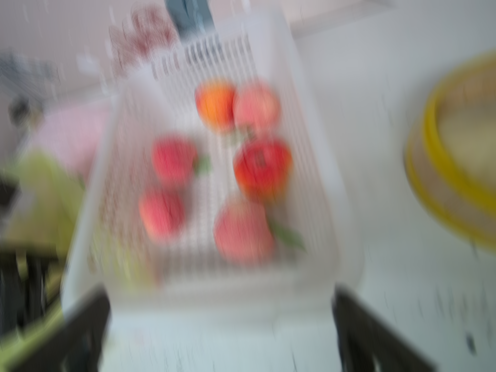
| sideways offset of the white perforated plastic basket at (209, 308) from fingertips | 8 millimetres to the left. |
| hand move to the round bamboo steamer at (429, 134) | 187 millimetres to the right, 27 millimetres up, 133 millimetres forward. |
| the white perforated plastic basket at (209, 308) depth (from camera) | 166 millimetres. |
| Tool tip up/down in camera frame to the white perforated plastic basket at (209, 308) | Down. |
